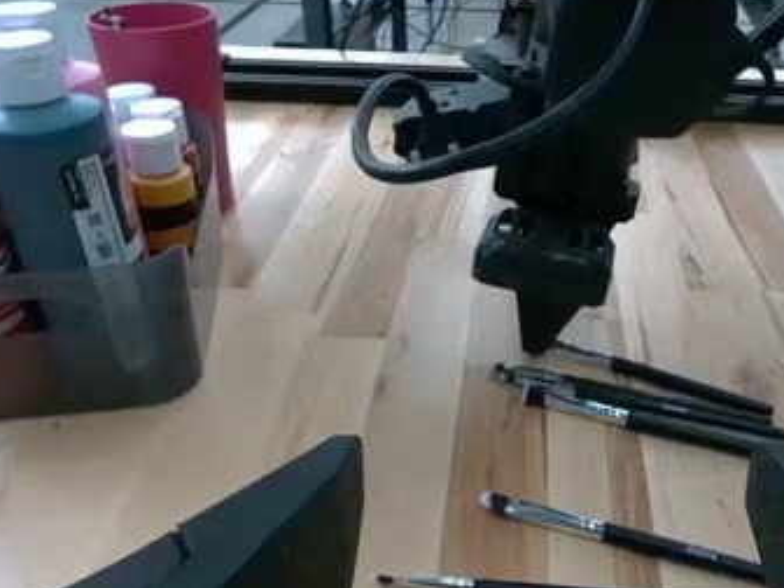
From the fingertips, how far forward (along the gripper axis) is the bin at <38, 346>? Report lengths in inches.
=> Roughly 8.6 inches.
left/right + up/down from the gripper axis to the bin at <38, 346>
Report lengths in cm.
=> The gripper should go 21.3 centimetres left and 5.5 centimetres down.
